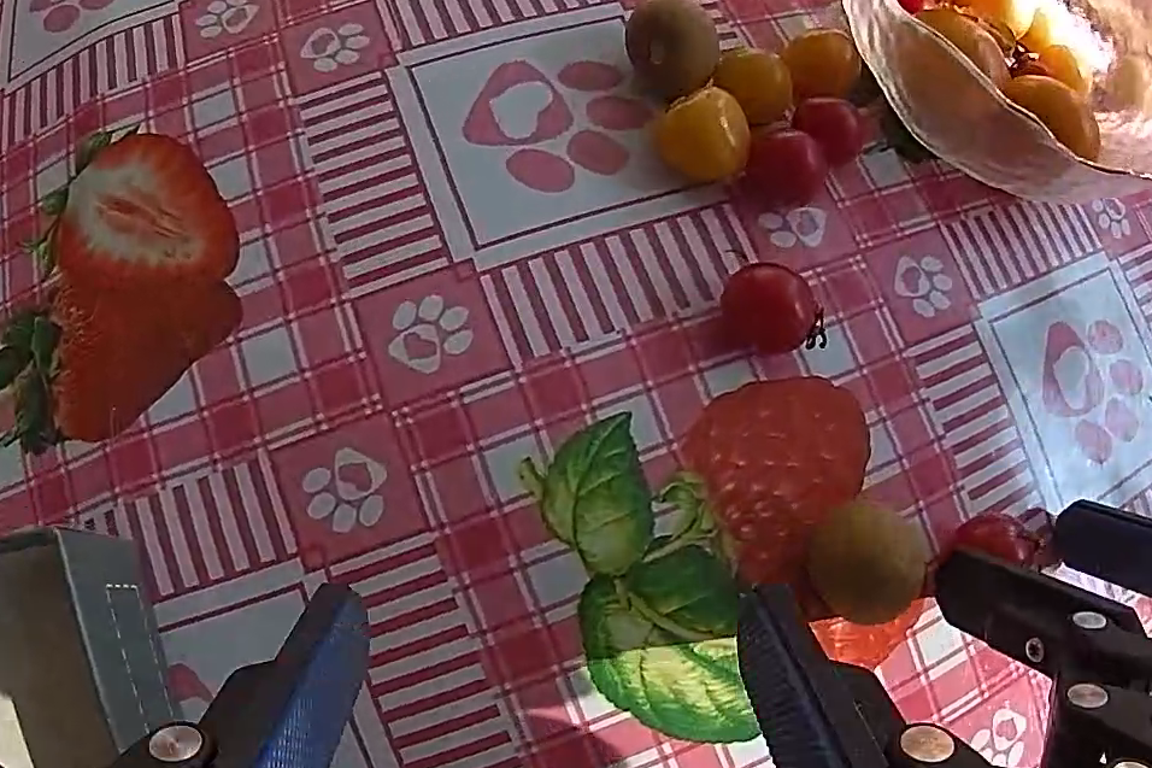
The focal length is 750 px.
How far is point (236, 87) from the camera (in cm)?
18.7
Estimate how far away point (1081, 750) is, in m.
0.079
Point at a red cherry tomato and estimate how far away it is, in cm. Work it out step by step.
Location: (769, 306)
Edges: (768, 263), (768, 352)
Size in pixels = 352 - 263 = 89 px
Real size ≈ 2.1 cm
Distance = focal length * real size / size in pixels = 750 * 2.1 / 89 = 17.7 cm
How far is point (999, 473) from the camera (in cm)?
17.5
